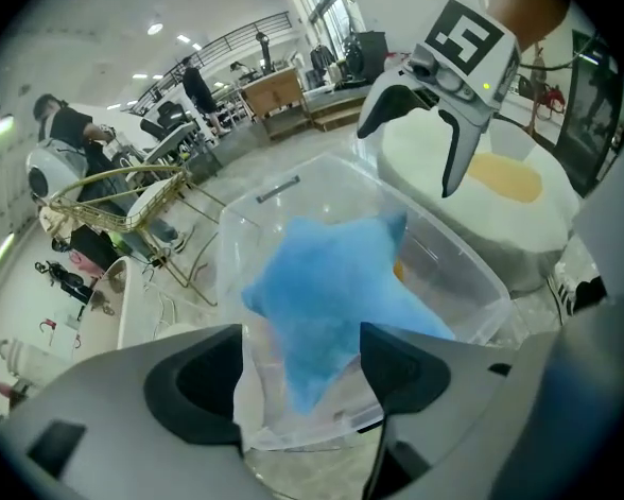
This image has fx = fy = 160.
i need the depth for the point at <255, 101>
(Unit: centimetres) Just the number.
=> 129.9
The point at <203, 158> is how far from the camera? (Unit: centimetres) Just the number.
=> 176.3
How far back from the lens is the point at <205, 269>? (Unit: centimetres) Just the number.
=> 82.7
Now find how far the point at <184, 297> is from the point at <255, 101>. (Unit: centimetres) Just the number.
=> 198.8
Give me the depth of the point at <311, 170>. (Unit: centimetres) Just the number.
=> 52.5
